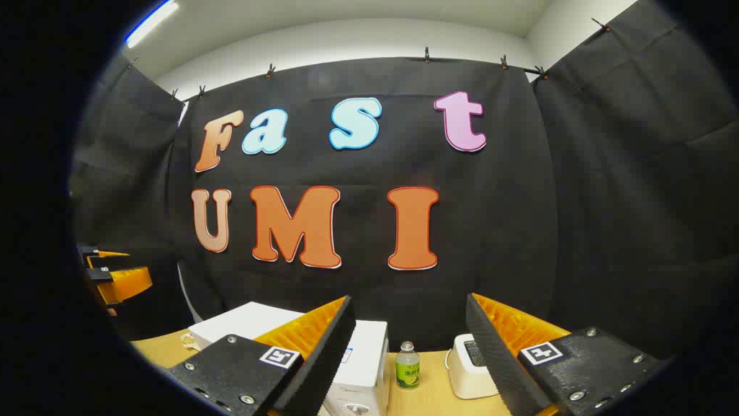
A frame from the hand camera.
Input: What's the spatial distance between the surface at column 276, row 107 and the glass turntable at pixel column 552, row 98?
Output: I can't tell, because I don't see any glass turntable.
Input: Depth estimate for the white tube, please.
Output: No white tube in view, so I can't say.
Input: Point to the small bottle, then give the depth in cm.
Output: column 407, row 367, 41.5 centimetres
